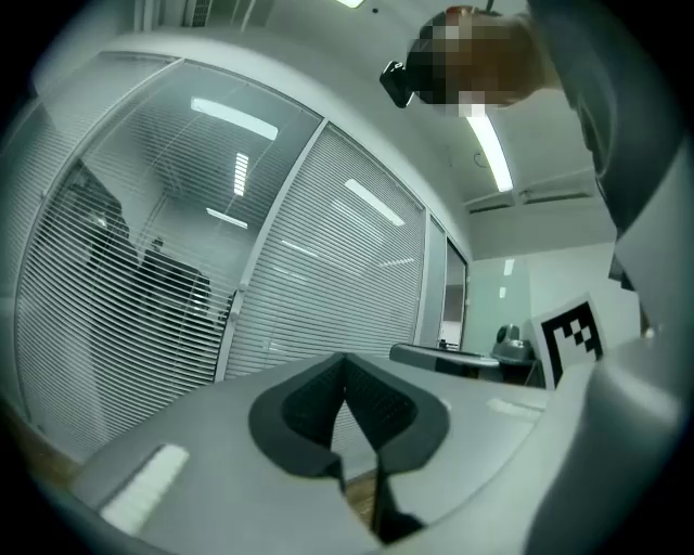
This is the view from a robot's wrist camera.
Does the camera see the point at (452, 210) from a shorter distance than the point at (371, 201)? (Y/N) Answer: N
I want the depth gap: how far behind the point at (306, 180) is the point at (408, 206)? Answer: 17.3 in
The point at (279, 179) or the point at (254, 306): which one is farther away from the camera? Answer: the point at (279, 179)
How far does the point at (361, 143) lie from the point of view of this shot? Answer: 34.0 in
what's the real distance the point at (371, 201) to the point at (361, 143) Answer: 15.9 in
